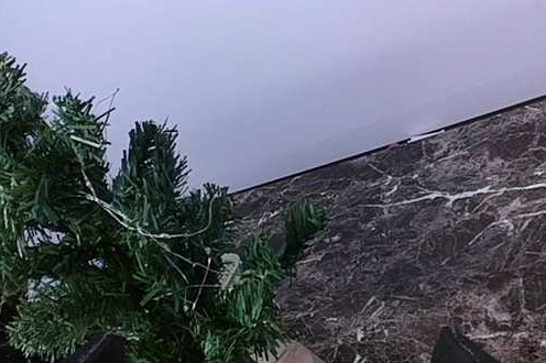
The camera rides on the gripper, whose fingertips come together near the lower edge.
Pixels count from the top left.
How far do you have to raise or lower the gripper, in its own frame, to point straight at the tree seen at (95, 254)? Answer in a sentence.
The up/down move of the end effector in its own frame that lines it up with the tree seen at (95, 254) is 5.3 cm down.
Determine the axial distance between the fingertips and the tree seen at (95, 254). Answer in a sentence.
Along where the gripper points, the separation between its tips and the tree seen at (95, 254) is 10.5 cm.
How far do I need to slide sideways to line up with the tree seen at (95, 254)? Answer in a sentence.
With respect to the gripper tips, the lateral displacement of the tree seen at (95, 254) is 11.4 cm left.
